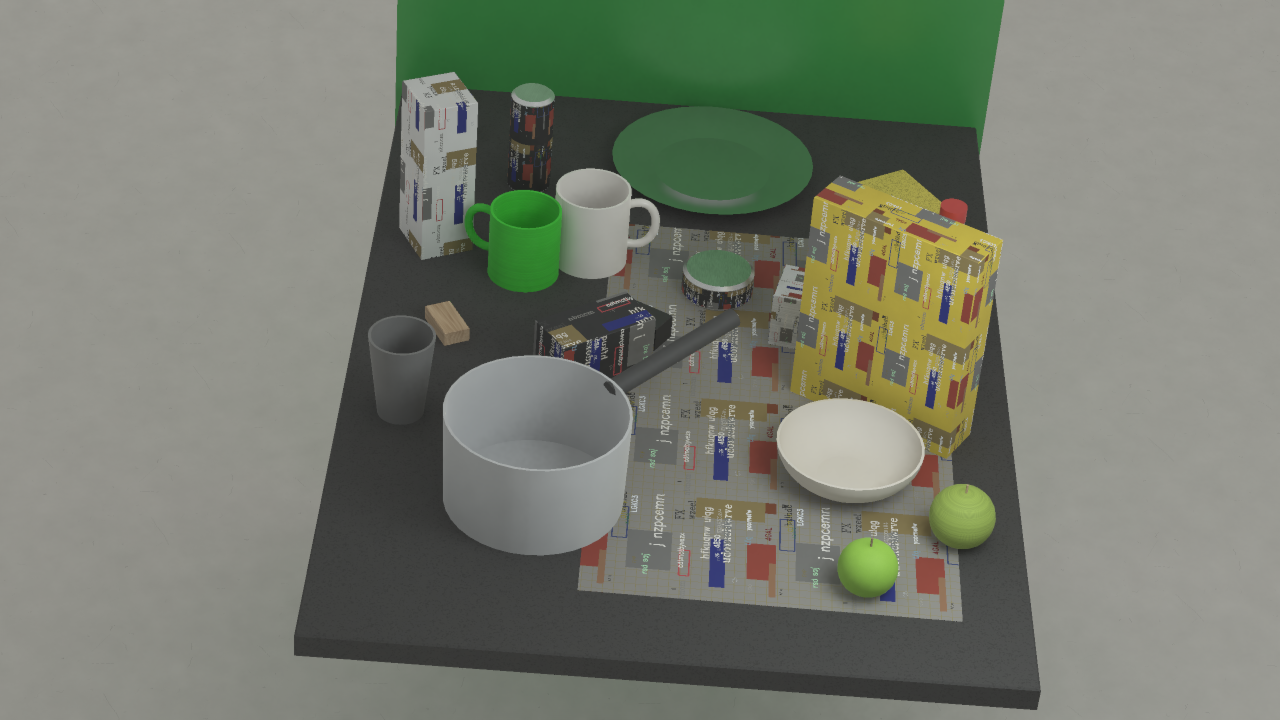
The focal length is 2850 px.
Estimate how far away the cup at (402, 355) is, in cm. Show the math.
Real span ~ 12.0 cm
Opposite edges: (402, 315), (402, 424)
Span in the image = 424 - 315 = 109 px
Depth = focal length * real span / span in the image = 2850 * 12.0 / 109 = 313.8 cm
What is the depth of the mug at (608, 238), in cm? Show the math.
Real span ~ 12.7 cm
Opposite edges: (606, 170), (610, 275)
Span in the image = sqrt((610 - 606)**2 + (275 - 170)**2) = 105 px
Depth = focal length * real span / span in the image = 2850 * 12.7 / 105 = 344.7 cm
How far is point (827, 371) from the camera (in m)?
3.20
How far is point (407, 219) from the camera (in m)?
3.43
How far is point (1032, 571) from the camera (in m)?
4.17
